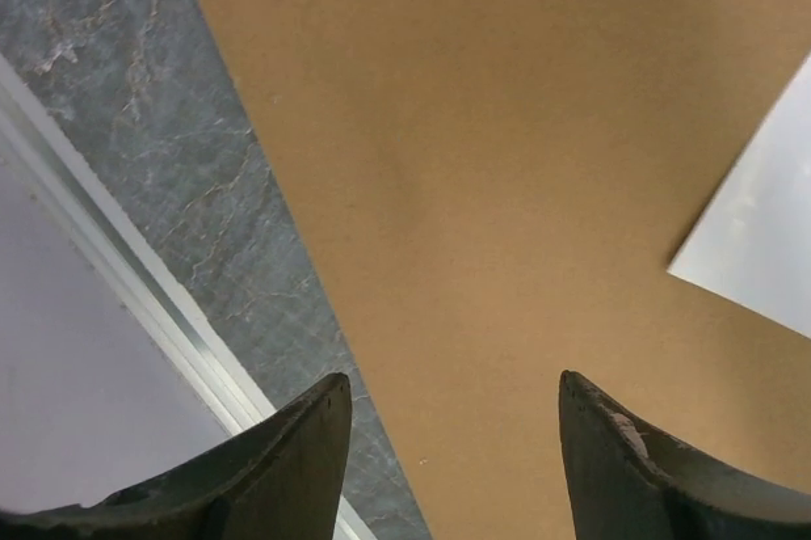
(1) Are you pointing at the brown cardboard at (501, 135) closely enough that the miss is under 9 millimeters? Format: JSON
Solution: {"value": false}
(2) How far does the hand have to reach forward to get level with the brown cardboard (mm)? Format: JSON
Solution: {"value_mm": 118}
